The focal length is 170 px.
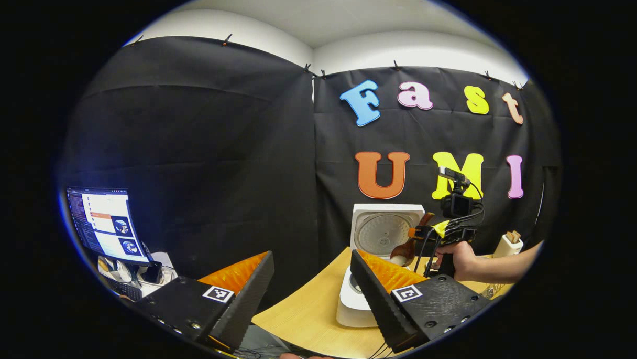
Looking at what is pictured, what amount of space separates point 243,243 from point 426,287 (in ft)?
2.397

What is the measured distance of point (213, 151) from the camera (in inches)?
21.41

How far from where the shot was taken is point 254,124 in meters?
0.674

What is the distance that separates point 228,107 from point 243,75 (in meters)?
0.216

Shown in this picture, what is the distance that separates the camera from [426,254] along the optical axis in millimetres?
670

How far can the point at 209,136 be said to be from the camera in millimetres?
524

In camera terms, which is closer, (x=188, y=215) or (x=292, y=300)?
(x=292, y=300)

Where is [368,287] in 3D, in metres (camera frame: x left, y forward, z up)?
(-0.035, 0.091, -0.086)

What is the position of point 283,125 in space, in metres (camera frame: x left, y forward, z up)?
(0.178, 0.802, 0.312)

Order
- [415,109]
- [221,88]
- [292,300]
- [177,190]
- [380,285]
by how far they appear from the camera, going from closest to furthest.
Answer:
[380,285], [292,300], [177,190], [221,88], [415,109]

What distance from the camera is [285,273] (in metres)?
0.776

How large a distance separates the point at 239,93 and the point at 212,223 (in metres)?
0.631

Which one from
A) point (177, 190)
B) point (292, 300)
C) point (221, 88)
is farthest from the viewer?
point (221, 88)

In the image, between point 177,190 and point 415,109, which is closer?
point 177,190

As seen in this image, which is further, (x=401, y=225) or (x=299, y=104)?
(x=299, y=104)

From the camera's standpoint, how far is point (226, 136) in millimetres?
579

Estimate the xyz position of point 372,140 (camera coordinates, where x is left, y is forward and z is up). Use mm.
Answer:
(-303, 878, 249)

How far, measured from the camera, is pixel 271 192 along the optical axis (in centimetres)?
74.7

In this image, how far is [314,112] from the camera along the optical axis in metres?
1.009

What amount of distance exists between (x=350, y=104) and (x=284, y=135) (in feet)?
1.571

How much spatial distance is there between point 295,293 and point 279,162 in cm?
64.5

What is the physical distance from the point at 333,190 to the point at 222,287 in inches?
34.53

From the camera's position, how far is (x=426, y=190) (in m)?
0.741
